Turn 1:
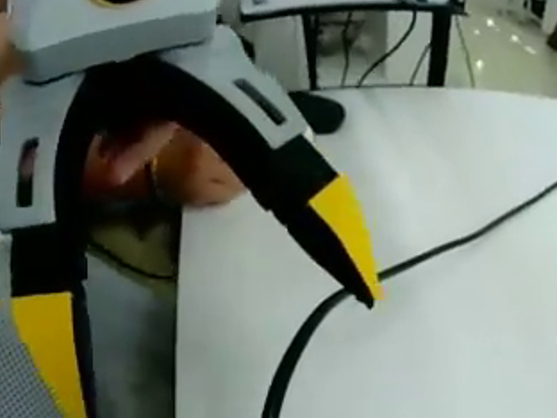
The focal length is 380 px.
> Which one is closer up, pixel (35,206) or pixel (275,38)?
Pixel (35,206).
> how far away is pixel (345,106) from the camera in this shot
Around 48.7 cm.
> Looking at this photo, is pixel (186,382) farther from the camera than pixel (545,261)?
No.
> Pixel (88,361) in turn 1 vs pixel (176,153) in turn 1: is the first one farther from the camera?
No.
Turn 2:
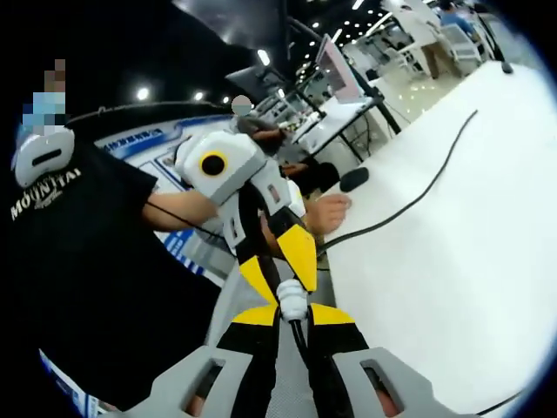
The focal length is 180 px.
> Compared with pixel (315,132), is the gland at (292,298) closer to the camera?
Yes.
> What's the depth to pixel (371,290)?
Around 25.1 cm.
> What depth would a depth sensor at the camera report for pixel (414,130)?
Around 41.6 cm.
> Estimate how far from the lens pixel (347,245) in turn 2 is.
Around 36.6 cm.
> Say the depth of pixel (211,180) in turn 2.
Around 16.5 cm.
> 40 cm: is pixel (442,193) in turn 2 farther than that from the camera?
No.
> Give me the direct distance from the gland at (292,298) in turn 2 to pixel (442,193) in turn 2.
Around 32.3 cm.
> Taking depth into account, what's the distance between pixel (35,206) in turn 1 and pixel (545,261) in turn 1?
Around 39.4 cm.
